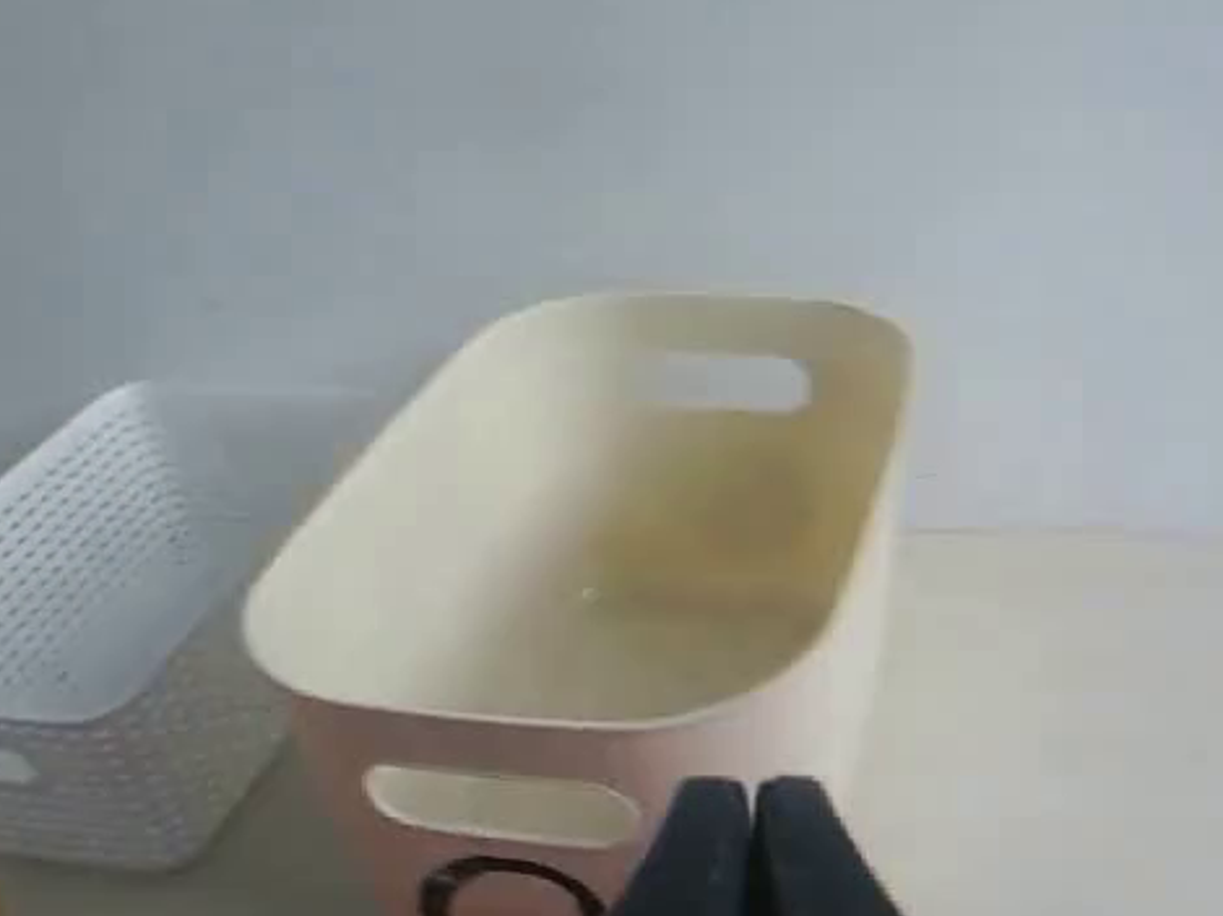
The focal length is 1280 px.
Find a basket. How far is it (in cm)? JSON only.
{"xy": [589, 586], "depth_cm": 59.0}
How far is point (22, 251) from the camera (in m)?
0.592
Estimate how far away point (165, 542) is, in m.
0.641
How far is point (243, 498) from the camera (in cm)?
64.2
